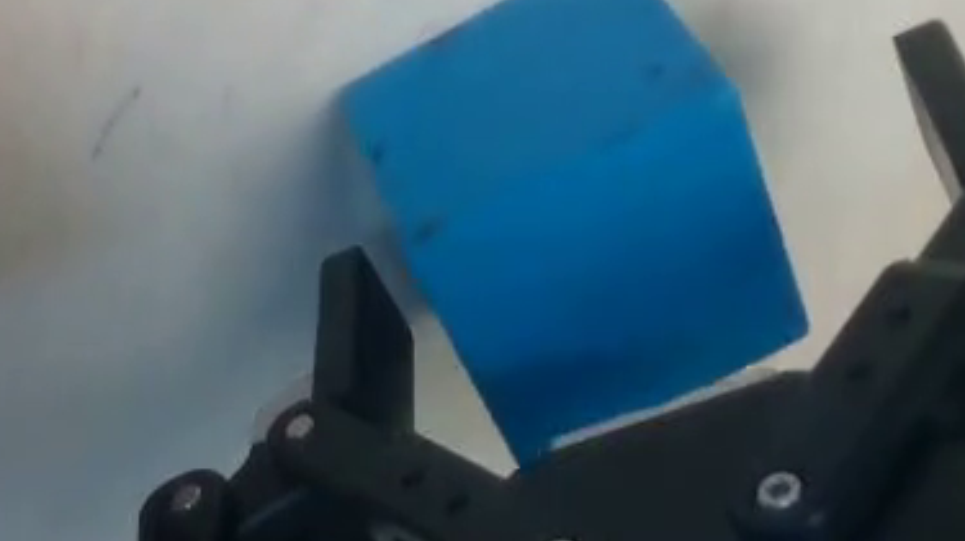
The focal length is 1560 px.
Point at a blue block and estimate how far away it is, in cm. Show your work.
Location: (562, 158)
Opposite edges: (422, 291), (744, 119)
Size in the image = √((744 − 422)² + (291 − 119)²) = 365 px
True size ≈ 4.9 cm
Distance from the camera = focal length × true size / size in the image = 1560 × 4.9 / 365 = 20.9 cm
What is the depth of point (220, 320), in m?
0.275
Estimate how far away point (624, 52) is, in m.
0.225
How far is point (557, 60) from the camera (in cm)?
23.0
